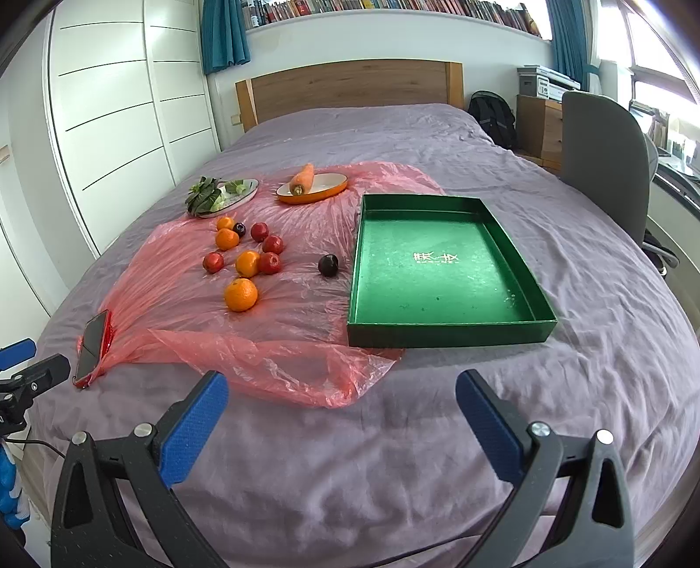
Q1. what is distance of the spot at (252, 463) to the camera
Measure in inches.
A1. Around 6.8 inches.

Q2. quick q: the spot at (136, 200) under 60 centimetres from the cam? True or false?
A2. False.

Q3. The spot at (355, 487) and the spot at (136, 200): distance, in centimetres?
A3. Around 148.2 centimetres.

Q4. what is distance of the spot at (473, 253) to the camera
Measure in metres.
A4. Around 0.363 metres.

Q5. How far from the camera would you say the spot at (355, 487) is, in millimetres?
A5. Around 159 millimetres.

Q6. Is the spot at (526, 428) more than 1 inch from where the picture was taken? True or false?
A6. True.

